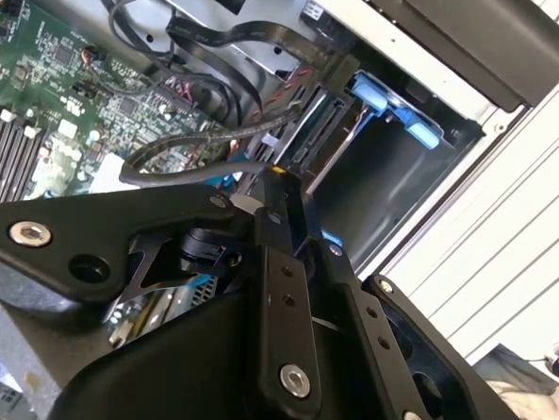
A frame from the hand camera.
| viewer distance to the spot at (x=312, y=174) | 7.6 inches |
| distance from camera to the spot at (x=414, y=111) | 6.9 inches |
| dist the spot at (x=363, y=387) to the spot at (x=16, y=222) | 3.0 inches |
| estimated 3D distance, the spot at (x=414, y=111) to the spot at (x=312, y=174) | 2.2 inches |
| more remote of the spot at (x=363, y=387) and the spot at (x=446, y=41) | The spot at (x=446, y=41) |
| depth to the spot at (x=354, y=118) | 7.1 inches |
